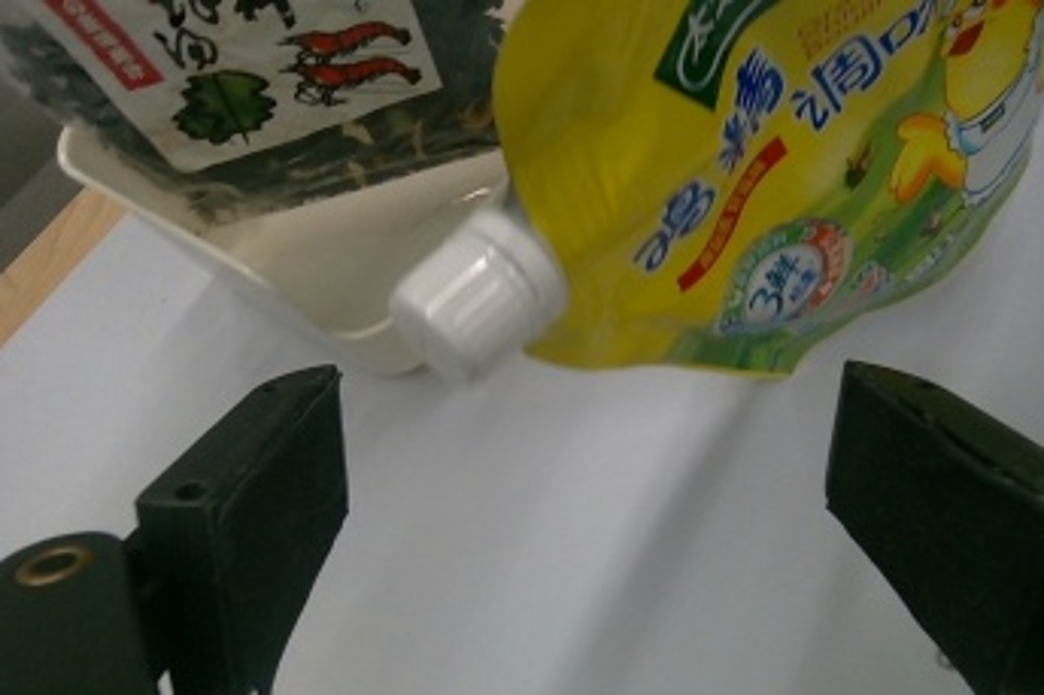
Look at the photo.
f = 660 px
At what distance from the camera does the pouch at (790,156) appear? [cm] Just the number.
13.6

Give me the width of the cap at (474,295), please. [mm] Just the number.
24

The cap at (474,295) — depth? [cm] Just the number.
9.4

